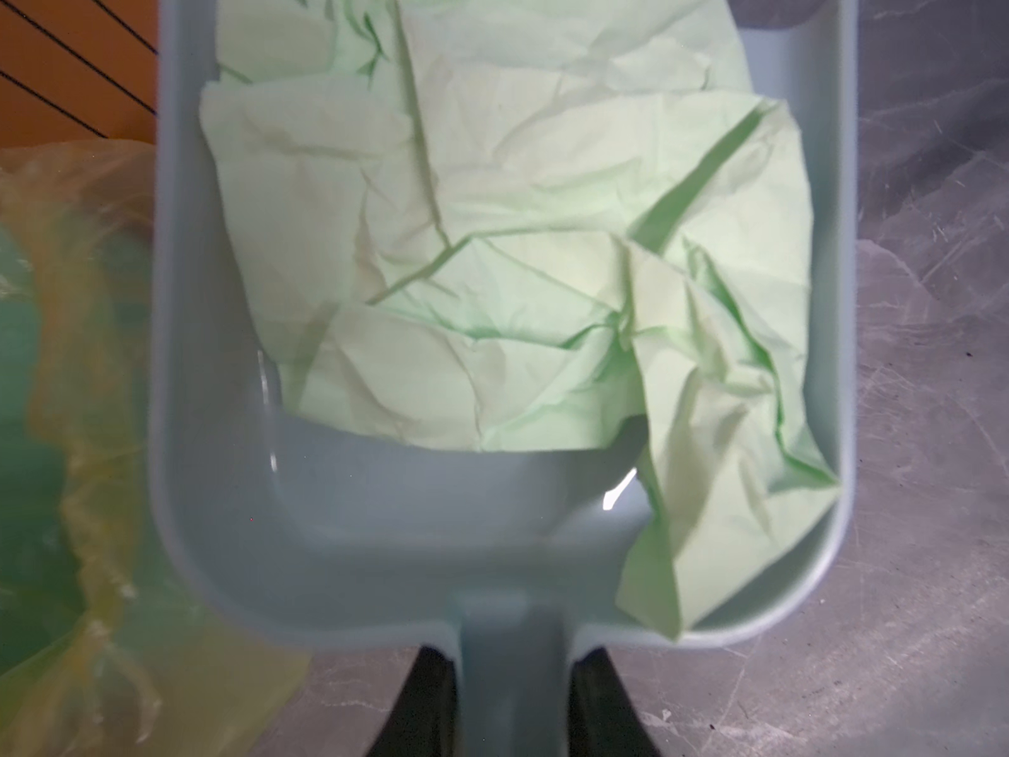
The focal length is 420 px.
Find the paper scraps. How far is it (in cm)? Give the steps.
Pixel: (511, 262)
Edge pixels: (258, 337), (810, 285)
Span in the image = sqrt((810 - 258)**2 + (337 - 285)**2) = 554 px
Actual span ~ 10.5 cm
Depth = focal length * actual span / span in the image = 420 * 10.5 / 554 = 8.0 cm
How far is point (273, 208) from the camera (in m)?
0.079
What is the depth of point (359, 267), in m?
0.079
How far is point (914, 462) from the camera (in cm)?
30.1
